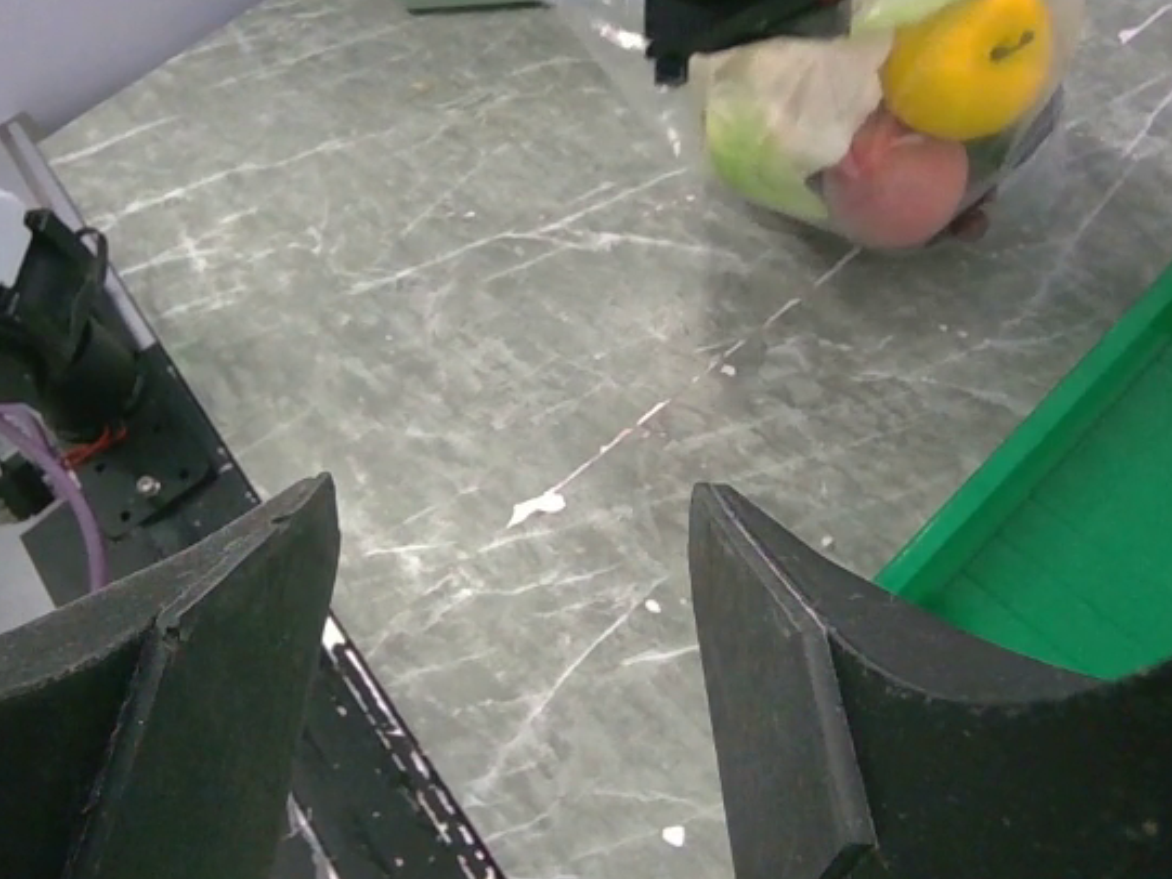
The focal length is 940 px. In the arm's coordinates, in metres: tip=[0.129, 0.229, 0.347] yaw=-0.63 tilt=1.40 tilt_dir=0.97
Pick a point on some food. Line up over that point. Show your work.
Food: pixel (969, 61)
Spot straight below the gripper: (674, 780)
Error right in the picture ≈ 0.162 m
Error up in the picture ≈ 0.277 m
Picture right, in the arm's axes = (cos(yaw), sin(yaw)) = (cos(-0.63), sin(-0.63)) = (0.808, -0.589)
Picture up, in the arm's axes = (-sin(yaw), cos(yaw)) = (0.589, 0.808)
Move = error right · picture right + error up · picture up = 0.162 · (0.808, -0.589) + 0.277 · (0.589, 0.808) = (0.294, 0.128) m
Goal = tip + move = (0.129, 0.229) + (0.294, 0.128) = (0.423, 0.357) m
Length of the move = √(0.294² + 0.128²) = 0.321 m
Lined up to begin with (within 0.02 m)? 0.321 ≥ 0.02, so no
